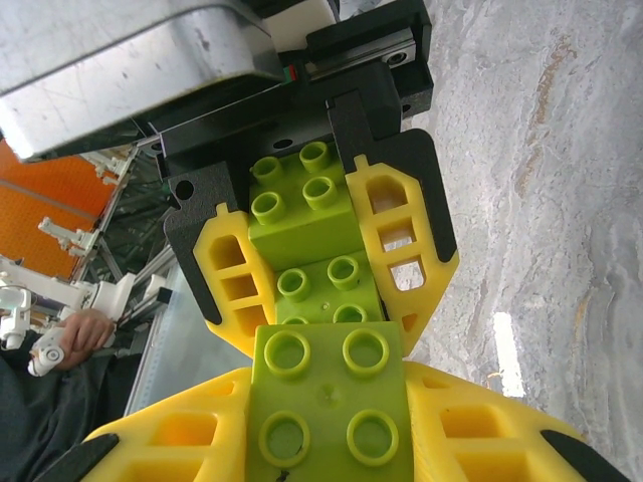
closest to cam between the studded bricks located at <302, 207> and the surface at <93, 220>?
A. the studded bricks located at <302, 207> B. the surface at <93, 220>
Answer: A.
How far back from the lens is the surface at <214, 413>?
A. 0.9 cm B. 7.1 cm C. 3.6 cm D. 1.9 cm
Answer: B.
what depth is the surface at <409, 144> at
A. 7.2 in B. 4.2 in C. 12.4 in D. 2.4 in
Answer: B.
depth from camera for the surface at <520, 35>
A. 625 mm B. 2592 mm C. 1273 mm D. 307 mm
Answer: D.
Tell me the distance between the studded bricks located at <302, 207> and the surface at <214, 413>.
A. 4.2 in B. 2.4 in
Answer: B.
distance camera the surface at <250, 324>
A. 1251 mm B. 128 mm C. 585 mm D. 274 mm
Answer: B.
